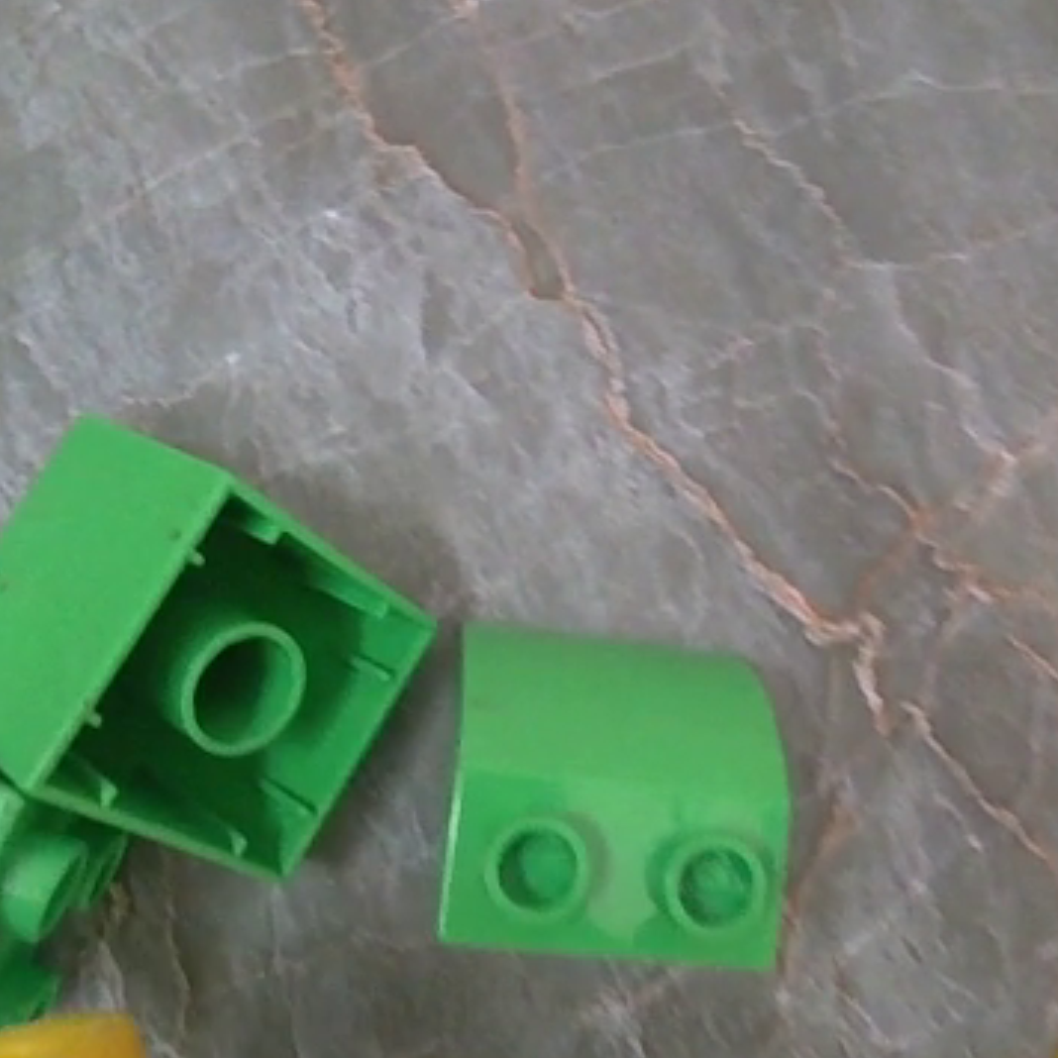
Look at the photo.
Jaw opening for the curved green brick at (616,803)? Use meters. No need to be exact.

0.03 meters.

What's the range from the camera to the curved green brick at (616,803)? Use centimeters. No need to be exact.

11 centimeters.

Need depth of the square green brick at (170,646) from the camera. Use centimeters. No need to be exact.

11 centimeters.

